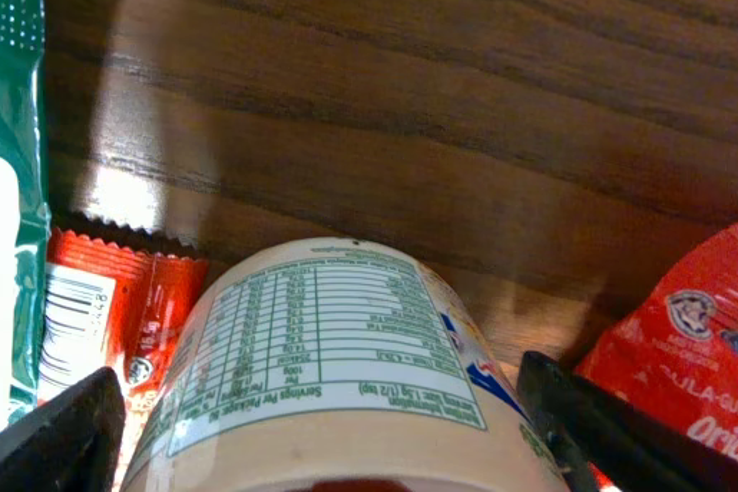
finger alignment to the red snack bag near column 679, row 360 (m; count right and up as positive): [0.066, 0.016]
